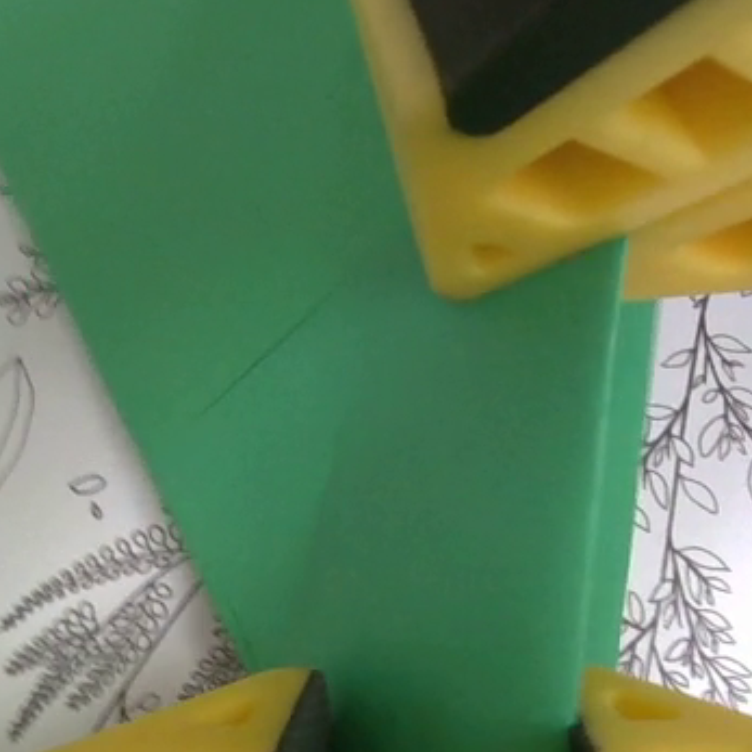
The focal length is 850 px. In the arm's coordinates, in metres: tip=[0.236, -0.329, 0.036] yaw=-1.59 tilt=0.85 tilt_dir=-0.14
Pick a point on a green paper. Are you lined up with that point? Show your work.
Green paper: at (391, 464)
Going straight down, the gripper lands at: (435, 704)
Offset right in the image ≈ -0.005 m
Offset up in the image ≈ 0.025 m
Image right, in the arm's axes = (cos(yaw), sin(yaw)) = (cos(-1.59), sin(-1.59)) = (-0.019, -1.000)
Image up, in the arm's axes = (-sin(yaw), cos(yaw)) = (1.000, -0.019)
Move = offset right * image right + offset up * image up = -0.005 * (-0.019, -1.000) + 0.025 * (1.000, -0.019) = (0.025, 0.005) m
Target = tip + move = (0.236, -0.329) + (0.025, 0.005) = (0.261, -0.324) m
Distance to move = sqrt(0.025^2 + 0.005^2) = 0.025 m
Lined up (within 0.02 m)? 0.025 >= 0.02, so no
